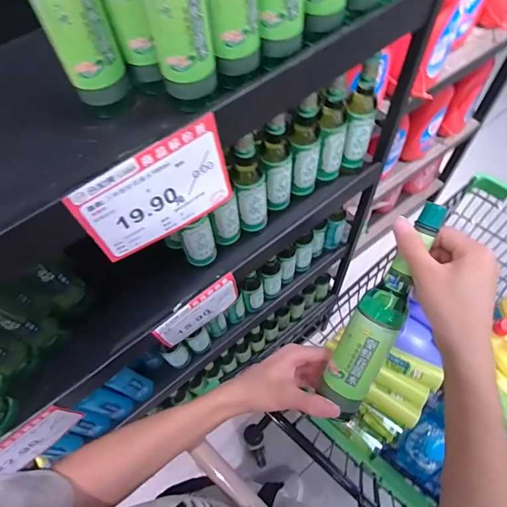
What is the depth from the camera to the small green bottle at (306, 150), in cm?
58.9
